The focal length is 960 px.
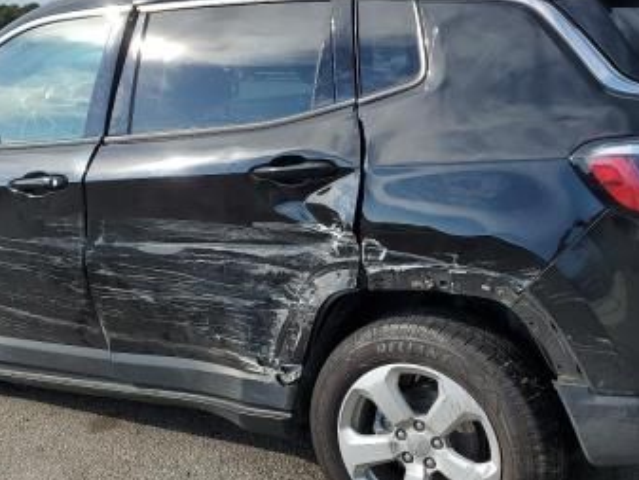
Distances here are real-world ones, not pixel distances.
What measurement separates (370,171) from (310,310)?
20.7 inches

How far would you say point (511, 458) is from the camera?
3.00 metres

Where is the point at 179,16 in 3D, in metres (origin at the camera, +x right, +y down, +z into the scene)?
(-0.53, -0.84, 3.61)

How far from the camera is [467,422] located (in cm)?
310

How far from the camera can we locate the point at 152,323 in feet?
11.9

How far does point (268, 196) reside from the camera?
128 inches

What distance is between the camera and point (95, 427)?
418cm

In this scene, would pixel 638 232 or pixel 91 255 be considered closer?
pixel 638 232

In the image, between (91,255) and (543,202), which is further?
(91,255)

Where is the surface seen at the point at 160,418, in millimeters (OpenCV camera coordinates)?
(-714, 798, 4273)

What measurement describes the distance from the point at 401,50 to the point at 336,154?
1.32ft

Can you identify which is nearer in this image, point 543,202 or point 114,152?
point 543,202

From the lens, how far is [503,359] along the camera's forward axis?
9.84 ft

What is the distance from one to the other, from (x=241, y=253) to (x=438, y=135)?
81 centimetres

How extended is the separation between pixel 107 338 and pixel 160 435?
58 centimetres

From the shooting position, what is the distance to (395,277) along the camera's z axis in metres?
3.08

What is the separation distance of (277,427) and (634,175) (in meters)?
1.52

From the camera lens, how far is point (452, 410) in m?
3.08

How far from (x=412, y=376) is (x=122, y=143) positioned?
1390 mm

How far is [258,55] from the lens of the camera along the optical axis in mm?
3422

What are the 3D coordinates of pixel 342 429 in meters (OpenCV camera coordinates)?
(0.08, 0.65, 3.28)
